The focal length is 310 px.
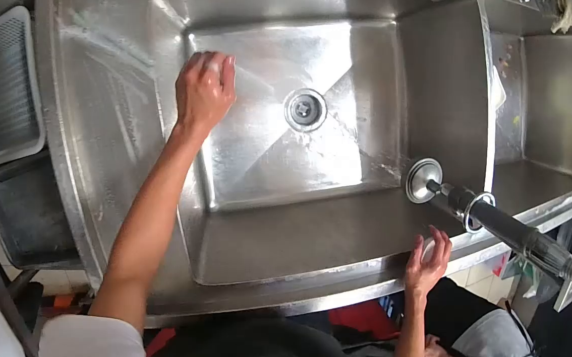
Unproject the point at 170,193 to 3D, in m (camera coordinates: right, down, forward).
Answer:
(-0.155, 0.021, 0.397)

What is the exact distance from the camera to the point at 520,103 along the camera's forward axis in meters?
0.968

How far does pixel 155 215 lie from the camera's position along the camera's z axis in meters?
0.371

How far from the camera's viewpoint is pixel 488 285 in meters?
1.902

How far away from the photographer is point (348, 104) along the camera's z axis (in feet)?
2.777

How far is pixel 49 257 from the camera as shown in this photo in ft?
2.152

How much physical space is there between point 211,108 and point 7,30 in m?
0.530

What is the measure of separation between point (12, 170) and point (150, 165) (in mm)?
491

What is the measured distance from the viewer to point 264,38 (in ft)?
2.517

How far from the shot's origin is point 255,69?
0.797 m

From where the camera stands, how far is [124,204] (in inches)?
18.16

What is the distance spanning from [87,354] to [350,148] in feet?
2.659

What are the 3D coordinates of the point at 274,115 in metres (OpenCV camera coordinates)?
(-0.031, -0.172, 0.842)

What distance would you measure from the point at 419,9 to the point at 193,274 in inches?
34.39

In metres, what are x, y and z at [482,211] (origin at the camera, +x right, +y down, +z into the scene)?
(0.215, 0.038, 0.286)

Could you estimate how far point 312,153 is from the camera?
2.894 ft

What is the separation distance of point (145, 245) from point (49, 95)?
0.931 ft
